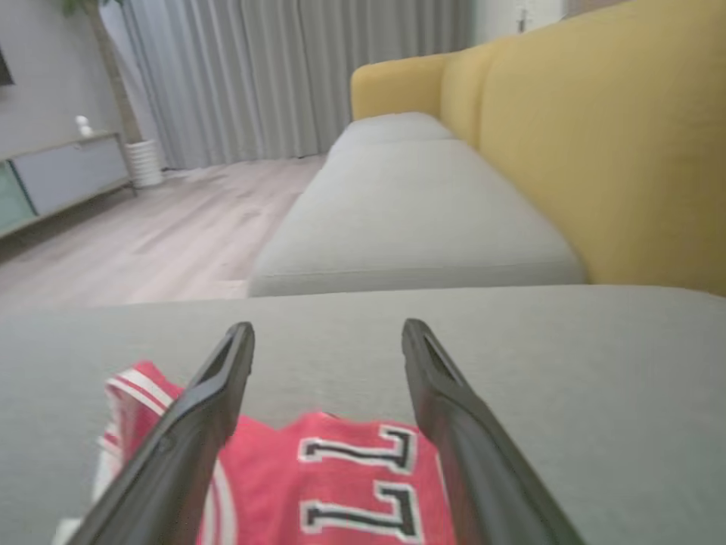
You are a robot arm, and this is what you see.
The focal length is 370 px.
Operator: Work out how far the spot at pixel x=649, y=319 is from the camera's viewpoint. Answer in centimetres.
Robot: Depth: 38.3 cm.
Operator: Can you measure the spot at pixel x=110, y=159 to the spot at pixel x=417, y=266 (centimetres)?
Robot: I'd say 285.4 cm.
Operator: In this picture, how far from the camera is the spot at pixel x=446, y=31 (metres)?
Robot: Approximately 3.250 m.
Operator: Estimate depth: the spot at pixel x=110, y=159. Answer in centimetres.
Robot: Estimated at 256.6 cm.
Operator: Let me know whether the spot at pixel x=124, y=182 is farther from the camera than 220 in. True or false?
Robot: false
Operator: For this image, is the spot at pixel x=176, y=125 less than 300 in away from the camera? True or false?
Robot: true
